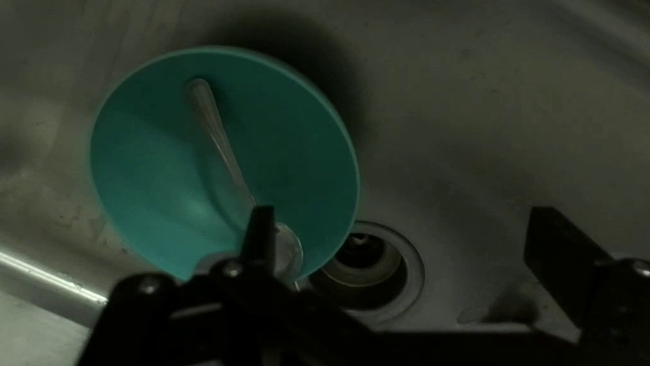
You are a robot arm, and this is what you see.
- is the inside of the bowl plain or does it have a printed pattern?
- The inside of the bowl is plain, with no printed pattern.
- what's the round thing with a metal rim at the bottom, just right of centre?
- a sink drain
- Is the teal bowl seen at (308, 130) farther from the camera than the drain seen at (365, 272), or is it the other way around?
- the drain
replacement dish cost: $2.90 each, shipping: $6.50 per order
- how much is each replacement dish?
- Each replacement dish costs $2.90.
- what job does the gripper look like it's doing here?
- It seems to be handling dirty dishes in a sink, probably picking up or clearing them.
